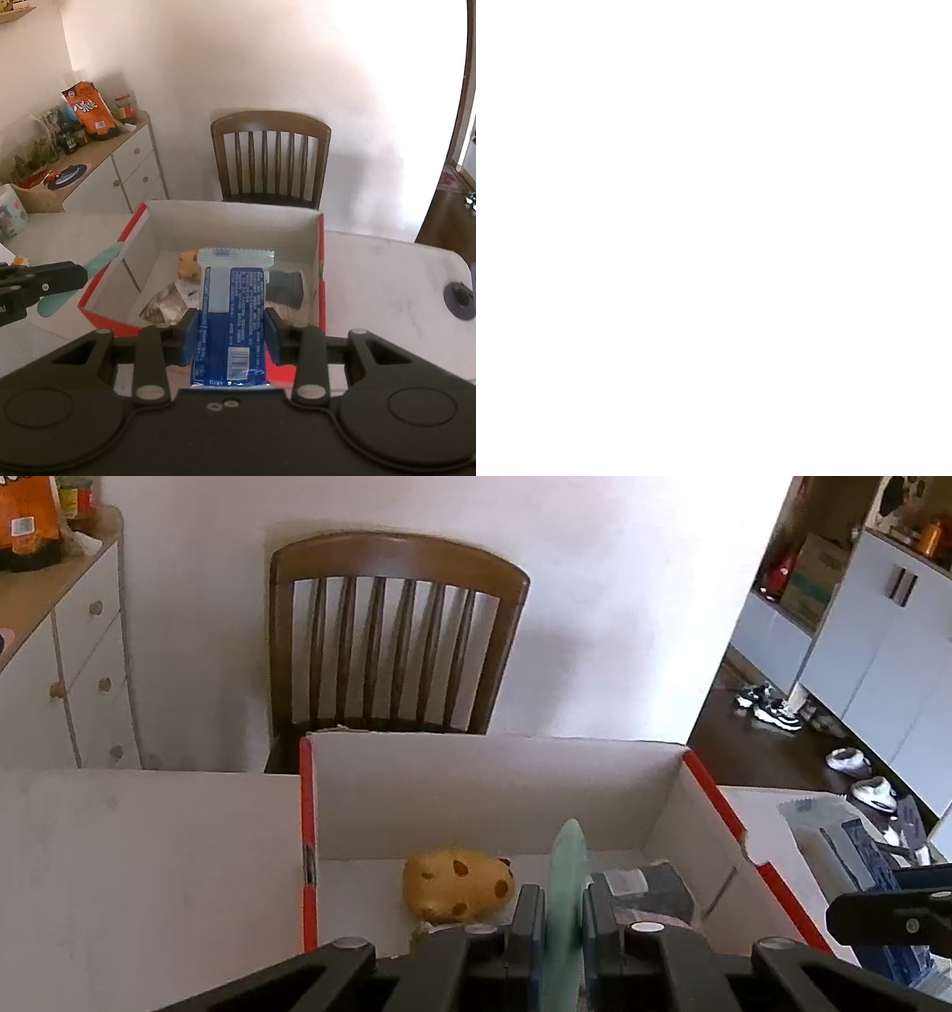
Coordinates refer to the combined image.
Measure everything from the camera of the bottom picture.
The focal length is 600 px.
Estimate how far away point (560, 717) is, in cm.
135.3
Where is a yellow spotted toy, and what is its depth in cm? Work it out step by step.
Position in the image: (460, 884)
Opposite edges: (400, 889), (516, 883)
Size in the image = sqrt((516 - 400)**2 + (889 - 883)**2) = 116 px
True size ~ 7.6 cm
Depth = focal length * true size / size in the image = 600 * 7.6 / 116 = 39.3 cm
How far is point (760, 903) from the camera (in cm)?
36.4
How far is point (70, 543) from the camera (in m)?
0.611
